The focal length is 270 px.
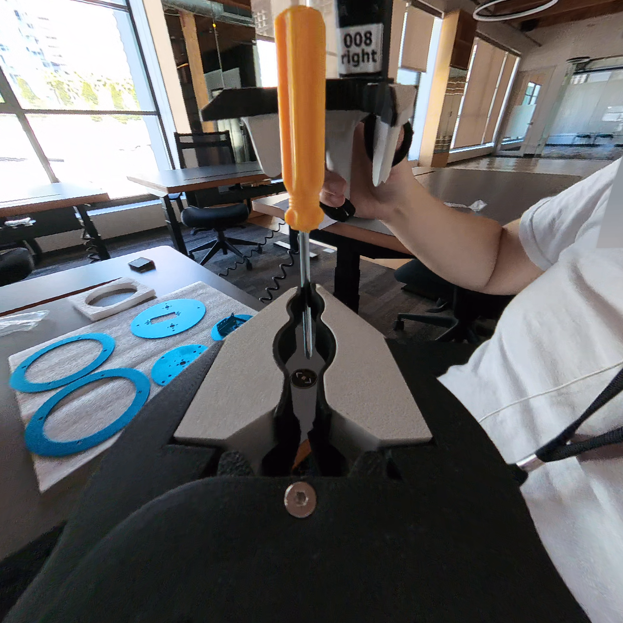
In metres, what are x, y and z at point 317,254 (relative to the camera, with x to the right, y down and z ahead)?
(0.054, -0.541, 2.545)

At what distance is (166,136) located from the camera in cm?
312.4

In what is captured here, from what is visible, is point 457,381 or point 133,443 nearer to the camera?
point 133,443

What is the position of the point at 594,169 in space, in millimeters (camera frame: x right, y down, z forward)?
(5151, -2593, 4951)

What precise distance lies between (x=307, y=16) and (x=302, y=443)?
0.297 meters

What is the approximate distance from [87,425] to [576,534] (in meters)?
0.428

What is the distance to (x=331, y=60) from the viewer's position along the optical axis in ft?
12.157

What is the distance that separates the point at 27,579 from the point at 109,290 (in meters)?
0.500

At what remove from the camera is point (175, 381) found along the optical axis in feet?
0.262

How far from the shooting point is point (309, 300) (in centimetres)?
13.0

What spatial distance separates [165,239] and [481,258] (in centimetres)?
333.6

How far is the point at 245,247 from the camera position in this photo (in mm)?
2757

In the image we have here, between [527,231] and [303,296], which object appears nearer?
[303,296]

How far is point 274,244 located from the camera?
9.101 feet

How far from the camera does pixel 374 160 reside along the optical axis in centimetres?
20.0

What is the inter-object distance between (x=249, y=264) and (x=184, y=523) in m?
2.312

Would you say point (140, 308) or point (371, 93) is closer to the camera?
point (371, 93)

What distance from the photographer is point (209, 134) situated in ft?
7.208

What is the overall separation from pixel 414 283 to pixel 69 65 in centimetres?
366.9

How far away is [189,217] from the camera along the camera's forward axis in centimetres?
201.8

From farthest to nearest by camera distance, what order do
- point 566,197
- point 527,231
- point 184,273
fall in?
point 184,273 > point 527,231 > point 566,197

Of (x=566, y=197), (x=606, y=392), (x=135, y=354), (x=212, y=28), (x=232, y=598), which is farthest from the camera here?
(x=212, y=28)

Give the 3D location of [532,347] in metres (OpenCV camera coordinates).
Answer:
(0.191, 0.031, 0.235)
